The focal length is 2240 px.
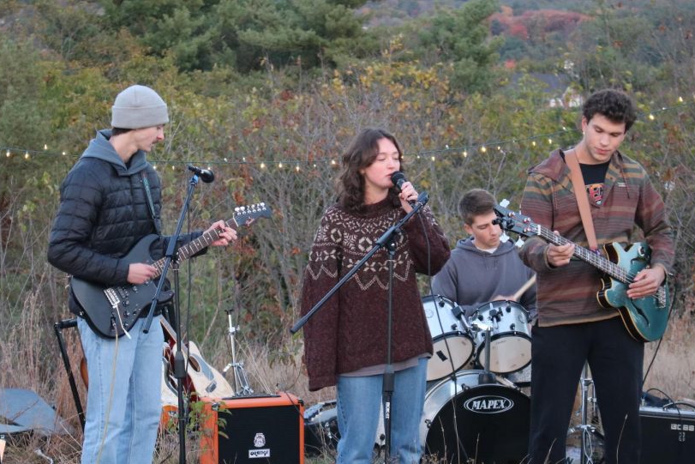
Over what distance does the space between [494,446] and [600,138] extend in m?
2.78

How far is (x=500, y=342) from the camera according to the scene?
13.1 m

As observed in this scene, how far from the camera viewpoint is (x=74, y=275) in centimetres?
1024

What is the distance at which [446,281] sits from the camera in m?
14.1

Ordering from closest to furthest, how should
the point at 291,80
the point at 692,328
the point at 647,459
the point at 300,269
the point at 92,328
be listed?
the point at 92,328 < the point at 647,459 < the point at 692,328 < the point at 300,269 < the point at 291,80

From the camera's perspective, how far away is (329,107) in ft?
88.3

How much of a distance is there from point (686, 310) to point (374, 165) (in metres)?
11.7

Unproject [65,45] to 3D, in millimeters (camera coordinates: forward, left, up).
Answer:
(50196, 6325, 4171)

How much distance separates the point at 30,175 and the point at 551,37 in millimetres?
41220

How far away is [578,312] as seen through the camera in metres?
10.5

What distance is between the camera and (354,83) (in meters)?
36.4

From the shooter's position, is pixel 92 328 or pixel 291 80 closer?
pixel 92 328

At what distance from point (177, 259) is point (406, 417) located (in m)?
1.31

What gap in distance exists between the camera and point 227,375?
56.8 feet

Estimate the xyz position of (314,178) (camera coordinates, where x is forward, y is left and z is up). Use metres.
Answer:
(24.20, 0.36, 0.57)

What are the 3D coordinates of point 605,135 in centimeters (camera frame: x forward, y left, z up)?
(1047, -121, 45)

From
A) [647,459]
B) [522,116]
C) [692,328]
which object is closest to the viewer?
[647,459]

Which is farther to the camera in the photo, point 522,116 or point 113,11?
point 113,11

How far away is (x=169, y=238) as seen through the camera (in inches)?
414

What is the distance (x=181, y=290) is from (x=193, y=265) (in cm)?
116

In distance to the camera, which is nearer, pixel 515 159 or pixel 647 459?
pixel 647 459

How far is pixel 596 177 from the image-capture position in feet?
35.1

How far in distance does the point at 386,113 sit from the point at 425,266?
16.2 m
